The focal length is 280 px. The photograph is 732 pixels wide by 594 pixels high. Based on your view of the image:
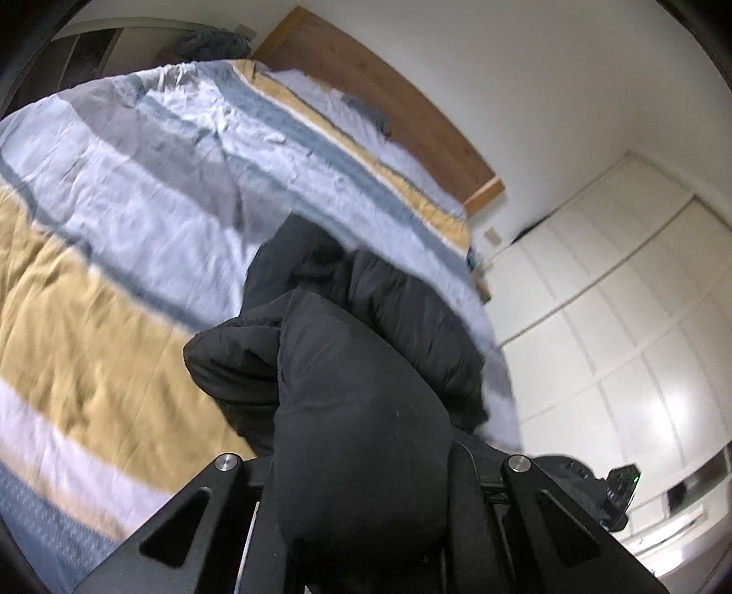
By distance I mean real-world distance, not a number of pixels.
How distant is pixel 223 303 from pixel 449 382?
0.316m

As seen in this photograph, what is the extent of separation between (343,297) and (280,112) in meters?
0.979

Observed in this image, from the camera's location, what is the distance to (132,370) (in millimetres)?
197

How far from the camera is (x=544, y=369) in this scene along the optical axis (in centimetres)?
145.5

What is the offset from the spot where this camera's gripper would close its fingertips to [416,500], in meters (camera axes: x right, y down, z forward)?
(0.012, 0.016, -0.067)

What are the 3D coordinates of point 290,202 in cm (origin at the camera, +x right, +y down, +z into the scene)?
(-18.5, -24.9, 58.9)

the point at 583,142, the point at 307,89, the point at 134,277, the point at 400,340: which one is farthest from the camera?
the point at 583,142

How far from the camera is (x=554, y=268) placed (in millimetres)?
1696

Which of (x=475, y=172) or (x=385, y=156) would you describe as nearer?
(x=385, y=156)

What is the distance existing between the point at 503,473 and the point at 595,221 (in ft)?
7.437

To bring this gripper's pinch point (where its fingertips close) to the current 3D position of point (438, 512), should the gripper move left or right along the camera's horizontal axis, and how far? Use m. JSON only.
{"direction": "right", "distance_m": 0.018}

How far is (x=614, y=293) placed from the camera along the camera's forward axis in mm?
1243

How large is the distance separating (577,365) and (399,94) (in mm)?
1910

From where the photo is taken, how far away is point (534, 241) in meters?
1.939

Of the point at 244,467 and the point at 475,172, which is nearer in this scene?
the point at 244,467

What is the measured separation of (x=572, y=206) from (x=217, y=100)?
7.852ft

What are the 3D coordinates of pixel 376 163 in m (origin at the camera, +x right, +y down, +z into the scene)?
(0.023, -0.758, 1.300)

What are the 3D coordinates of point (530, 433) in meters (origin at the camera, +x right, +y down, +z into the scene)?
(0.901, 0.695, 1.320)

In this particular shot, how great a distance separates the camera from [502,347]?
178.9 cm

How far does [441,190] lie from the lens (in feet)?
5.164

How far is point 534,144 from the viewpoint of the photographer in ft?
4.881

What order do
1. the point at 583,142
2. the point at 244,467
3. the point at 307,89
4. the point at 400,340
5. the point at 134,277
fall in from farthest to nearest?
the point at 583,142 → the point at 307,89 → the point at 400,340 → the point at 134,277 → the point at 244,467

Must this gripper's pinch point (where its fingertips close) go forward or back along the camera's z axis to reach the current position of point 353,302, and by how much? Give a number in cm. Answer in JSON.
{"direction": "forward", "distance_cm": 24.1}

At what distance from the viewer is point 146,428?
7.24 inches

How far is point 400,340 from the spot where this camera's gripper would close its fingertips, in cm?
23.7

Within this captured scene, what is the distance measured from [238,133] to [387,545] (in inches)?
33.04

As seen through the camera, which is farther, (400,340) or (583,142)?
(583,142)
